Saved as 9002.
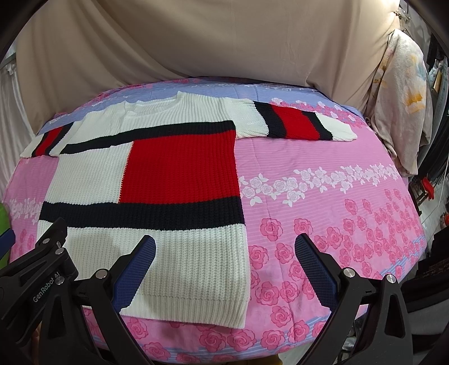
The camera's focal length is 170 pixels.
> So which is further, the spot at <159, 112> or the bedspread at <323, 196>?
The spot at <159, 112>.
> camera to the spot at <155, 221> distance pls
25 cm.
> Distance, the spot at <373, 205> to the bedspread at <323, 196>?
16 cm.
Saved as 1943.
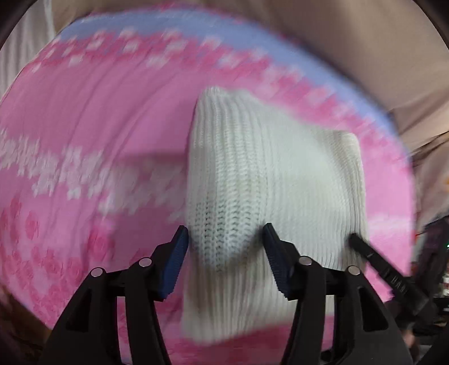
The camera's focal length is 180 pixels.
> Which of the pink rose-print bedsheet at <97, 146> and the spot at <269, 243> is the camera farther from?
The pink rose-print bedsheet at <97, 146>.
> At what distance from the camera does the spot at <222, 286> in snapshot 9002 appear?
20 cm.
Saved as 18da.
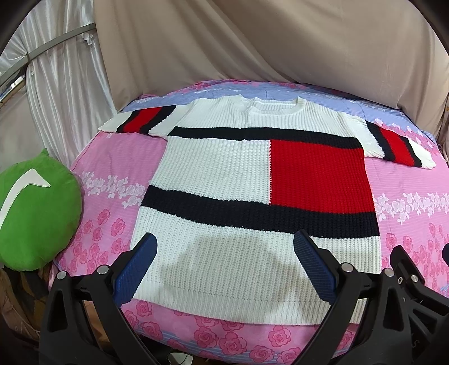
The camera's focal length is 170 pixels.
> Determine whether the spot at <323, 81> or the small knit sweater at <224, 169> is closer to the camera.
The small knit sweater at <224, 169>.
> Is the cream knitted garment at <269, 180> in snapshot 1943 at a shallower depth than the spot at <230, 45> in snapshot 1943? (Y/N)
Y.
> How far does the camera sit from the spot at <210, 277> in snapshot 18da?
21 cm.
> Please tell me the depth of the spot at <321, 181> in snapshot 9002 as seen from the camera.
33 cm.
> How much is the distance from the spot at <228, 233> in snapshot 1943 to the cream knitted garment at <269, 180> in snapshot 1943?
5 cm.
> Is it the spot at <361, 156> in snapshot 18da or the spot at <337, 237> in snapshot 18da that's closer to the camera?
The spot at <337, 237> in snapshot 18da.
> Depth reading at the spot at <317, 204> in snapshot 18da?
26 cm.
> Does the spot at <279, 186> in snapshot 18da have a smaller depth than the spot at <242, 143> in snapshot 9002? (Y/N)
Y.
